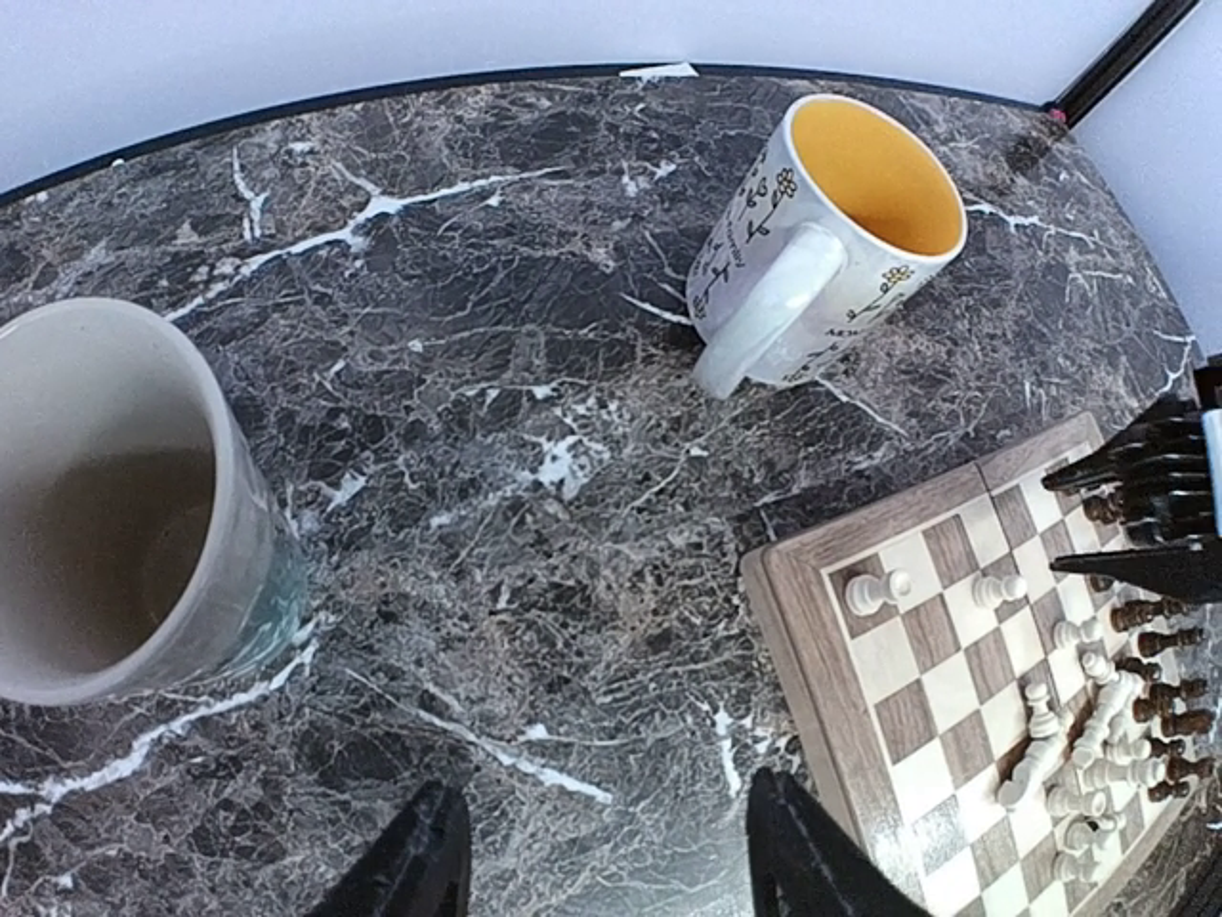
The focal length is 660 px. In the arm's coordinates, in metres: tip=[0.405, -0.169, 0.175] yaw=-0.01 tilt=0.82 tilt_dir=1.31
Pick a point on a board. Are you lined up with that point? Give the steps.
Board: pixel (812, 631)
Spot straight below the gripper: (505, 745)
Error right in the image: about 0.123 m
Error up in the image: about 0.041 m
Image right, in the arm's axes = (cos(yaw), sin(yaw)) = (cos(-0.01), sin(-0.01)) = (1.000, -0.010)
Image up, in the arm's axes = (-sin(yaw), cos(yaw)) = (0.010, 1.000)
Move = error right * image right + error up * image up = 0.123 * (1.000, -0.010) + 0.041 * (0.010, 1.000) = (0.123, 0.040) m
New position = tip + move = (0.405, -0.169) + (0.123, 0.040) = (0.528, -0.129) m
Length of the move = sqrt(0.123^2 + 0.040^2) = 0.129 m
Lined up (within 0.02 m)? 0.129 >= 0.02, so no
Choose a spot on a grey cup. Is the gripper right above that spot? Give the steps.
Grey cup: pixel (105, 507)
Spot straight below the gripper: (505, 745)
Error right in the image: about -0.150 m
Error up in the image: about 0.071 m
Image right, in the arm's axes = (cos(yaw), sin(yaw)) = (cos(-0.01), sin(-0.01)) = (1.000, -0.010)
Image up, in the arm's axes = (-sin(yaw), cos(yaw)) = (0.010, 1.000)
Move = error right * image right + error up * image up = -0.150 * (1.000, -0.010) + 0.071 * (0.010, 1.000) = (-0.149, 0.072) m
New position = tip + move = (0.405, -0.169) + (-0.149, 0.072) = (0.256, -0.097) m
Length of the move = sqrt((-0.149)^2 + 0.072^2) = 0.165 m
Lined up (within 0.02 m)? 0.165 >= 0.02, so no
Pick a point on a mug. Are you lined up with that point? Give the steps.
Mug: pixel (821, 239)
Spot straight below the gripper: (505, 745)
Error right in the image: about 0.092 m
Error up in the image: about 0.165 m
Image right, in the arm's axes = (cos(yaw), sin(yaw)) = (cos(-0.01), sin(-0.01)) = (1.000, -0.010)
Image up, in the arm's axes = (-sin(yaw), cos(yaw)) = (0.010, 1.000)
Move = error right * image right + error up * image up = 0.092 * (1.000, -0.010) + 0.165 * (0.010, 1.000) = (0.094, 0.164) m
New position = tip + move = (0.405, -0.169) + (0.094, 0.164) = (0.499, -0.005) m
Length of the move = sqrt(0.094^2 + 0.164^2) = 0.189 m
Lined up (within 0.02 m)? 0.189 >= 0.02, so no
